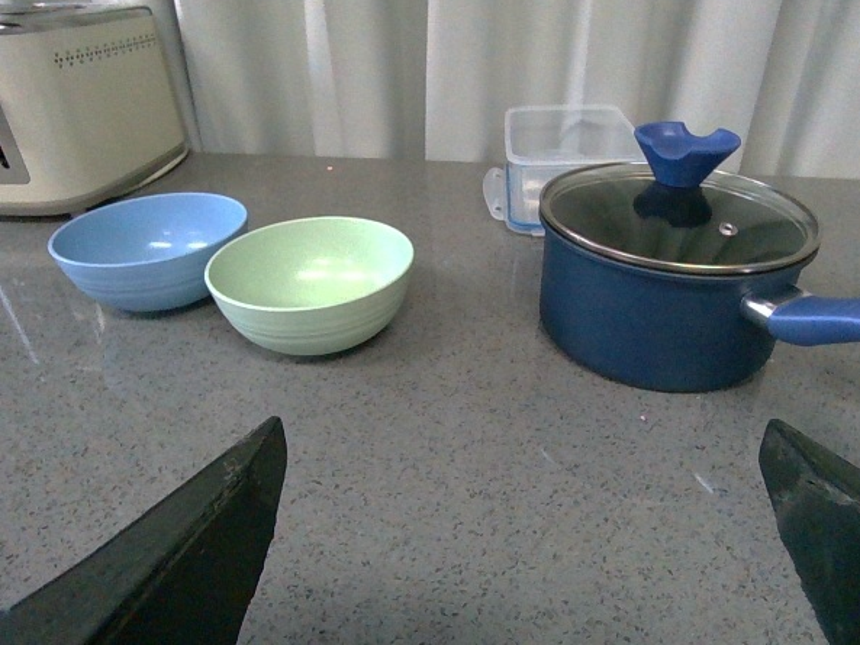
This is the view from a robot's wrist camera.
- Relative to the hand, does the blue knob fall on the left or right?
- It's right for the blue knob.
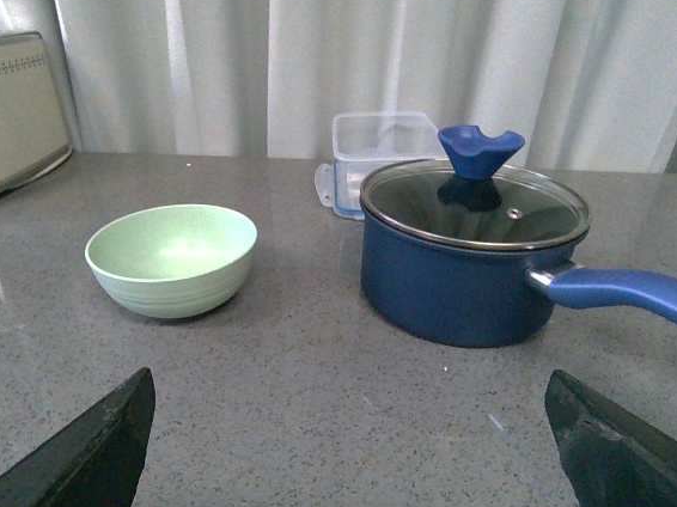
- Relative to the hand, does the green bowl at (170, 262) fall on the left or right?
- It's left for the green bowl.
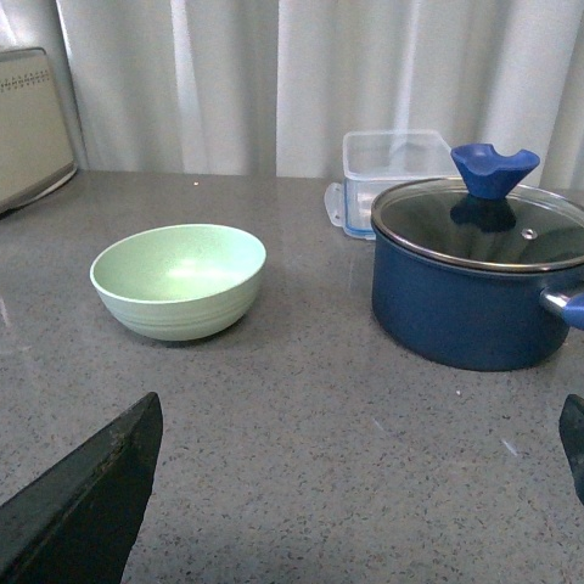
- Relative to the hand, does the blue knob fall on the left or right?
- It's right for the blue knob.
